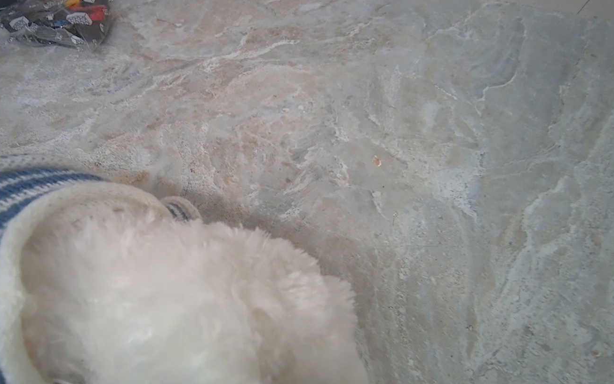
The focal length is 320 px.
In this image, the spot at (213, 192) is behind the spot at (269, 277) by roughly 166mm.
Measured point to point, the spot at (486, 224) and the spot at (608, 183) are 132mm apart.
The depth of the spot at (608, 183) is 356mm.
The distance between the lens and the spot at (520, 336) is 259mm.
